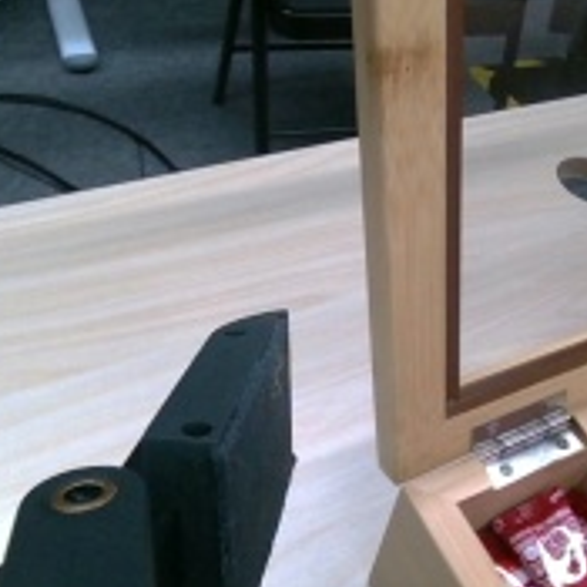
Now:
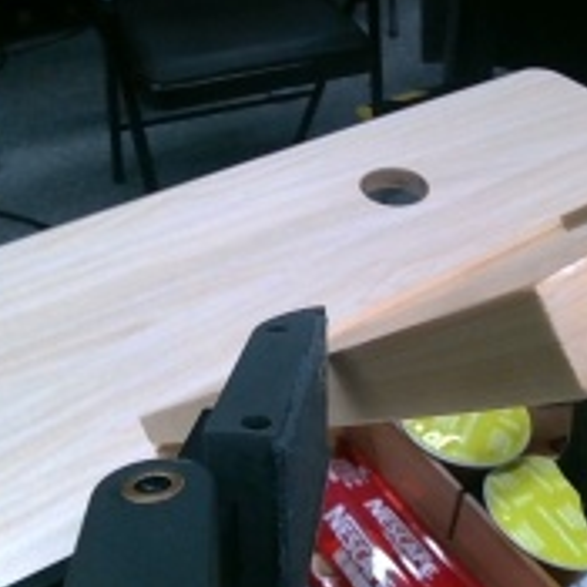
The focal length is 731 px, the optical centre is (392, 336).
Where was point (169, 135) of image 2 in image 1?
[282, 64]
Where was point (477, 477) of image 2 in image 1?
out of view
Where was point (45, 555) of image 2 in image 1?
hidden
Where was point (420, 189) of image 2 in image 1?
out of view
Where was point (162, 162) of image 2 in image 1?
[272, 92]
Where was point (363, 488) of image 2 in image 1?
out of view
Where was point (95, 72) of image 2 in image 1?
out of view
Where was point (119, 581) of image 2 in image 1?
on the gripper
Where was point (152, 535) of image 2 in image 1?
on the gripper
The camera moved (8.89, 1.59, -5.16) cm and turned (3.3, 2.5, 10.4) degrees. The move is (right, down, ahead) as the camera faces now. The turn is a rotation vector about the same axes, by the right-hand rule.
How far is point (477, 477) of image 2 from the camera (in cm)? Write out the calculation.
Same point in image 1: out of view, so can't triangulate
Depth by eye ~ 27.1 cm
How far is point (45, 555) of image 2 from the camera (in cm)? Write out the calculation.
Same point in image 1: hidden, so can't triangulate
Depth by eye ~ 30.9 cm
